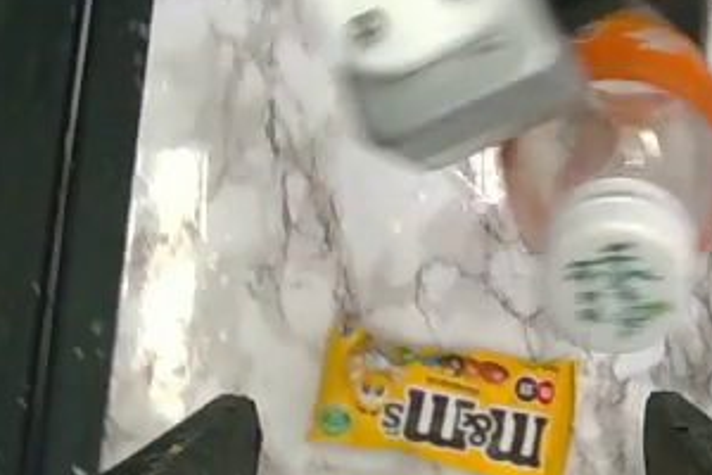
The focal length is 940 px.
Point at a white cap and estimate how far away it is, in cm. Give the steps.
Position in the image: (618, 267)
Opposite edges: (620, 179), (620, 352)
Size in the image = 352 - 179 = 173 px
Actual size ~ 3.5 cm
Distance = focal length * actual size / size in the image = 940 * 3.5 / 173 = 19.0 cm
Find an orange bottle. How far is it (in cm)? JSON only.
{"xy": [618, 188], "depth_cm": 18.8}
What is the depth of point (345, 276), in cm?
47.3
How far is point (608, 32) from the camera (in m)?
0.22
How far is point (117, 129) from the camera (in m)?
0.48
